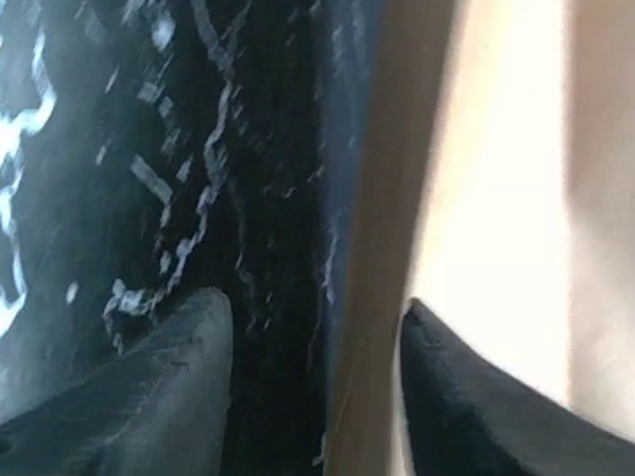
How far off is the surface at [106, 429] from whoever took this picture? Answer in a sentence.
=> The z-distance from the camera to the surface at [106, 429] is 8.1 cm.
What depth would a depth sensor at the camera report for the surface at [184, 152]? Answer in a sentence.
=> The surface at [184, 152] has a depth from the camera of 23.7 cm.
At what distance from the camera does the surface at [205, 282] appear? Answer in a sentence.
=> Relative to the camera, the surface at [205, 282] sits at a depth of 24.6 cm.
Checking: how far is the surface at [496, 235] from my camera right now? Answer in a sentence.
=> Looking through the camera, the surface at [496, 235] is about 18.0 cm away.
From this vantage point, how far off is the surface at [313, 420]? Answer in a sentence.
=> The distance between the lens and the surface at [313, 420] is 28.6 cm.
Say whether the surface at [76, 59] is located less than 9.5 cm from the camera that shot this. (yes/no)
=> no
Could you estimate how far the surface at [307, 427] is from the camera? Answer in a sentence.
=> The distance from the camera to the surface at [307, 427] is 28.4 cm.
